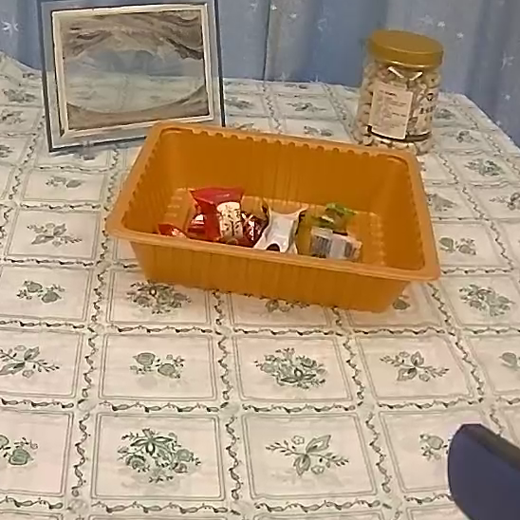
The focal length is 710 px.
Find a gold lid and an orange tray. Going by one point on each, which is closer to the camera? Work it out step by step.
Gold lid: pixel (406, 49), depth ≈ 80.2 cm
Orange tray: pixel (290, 173), depth ≈ 71.9 cm
Comparison: 71.9 < 80.2
Answer: orange tray
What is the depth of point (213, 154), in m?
0.721
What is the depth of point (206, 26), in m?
0.813
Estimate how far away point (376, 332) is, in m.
0.576
